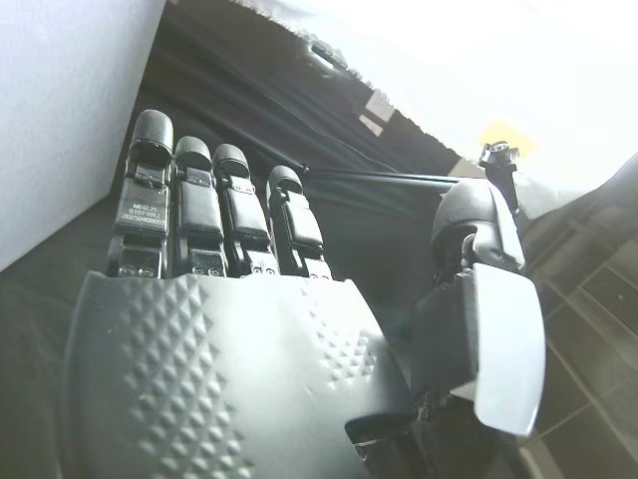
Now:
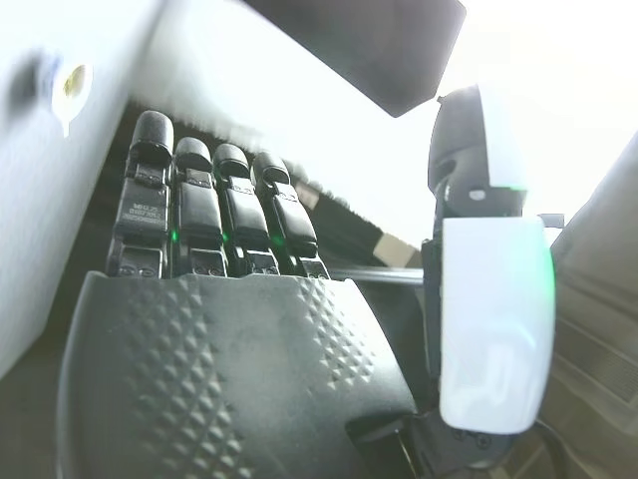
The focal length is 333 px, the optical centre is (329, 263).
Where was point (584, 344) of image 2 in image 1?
out of view
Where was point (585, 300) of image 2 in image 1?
out of view
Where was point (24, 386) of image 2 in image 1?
[89, 234]
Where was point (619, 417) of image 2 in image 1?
out of view
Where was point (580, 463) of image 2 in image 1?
[619, 437]
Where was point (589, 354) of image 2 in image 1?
out of view
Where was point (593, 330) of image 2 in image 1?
out of view
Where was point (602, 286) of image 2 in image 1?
out of view
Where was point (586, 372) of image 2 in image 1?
out of view
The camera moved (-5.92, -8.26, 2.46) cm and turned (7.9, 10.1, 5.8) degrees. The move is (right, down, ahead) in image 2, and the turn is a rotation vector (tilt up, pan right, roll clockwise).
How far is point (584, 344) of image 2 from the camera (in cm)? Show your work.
In image 1: out of view, so can't triangulate
Depth by eye ~ 159.4 cm
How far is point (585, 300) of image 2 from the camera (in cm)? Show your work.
In image 1: out of view, so can't triangulate
Depth by eye ~ 162.5 cm
